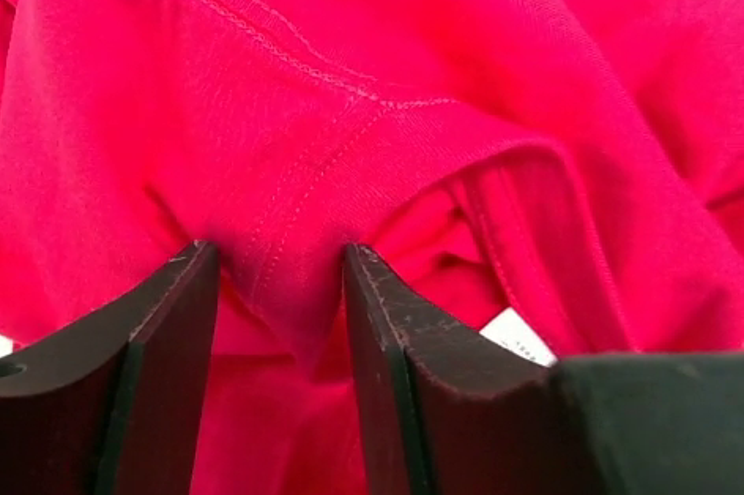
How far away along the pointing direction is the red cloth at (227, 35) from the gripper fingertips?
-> 0.026 meters
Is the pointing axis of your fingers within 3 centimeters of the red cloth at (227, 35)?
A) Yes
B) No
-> B)
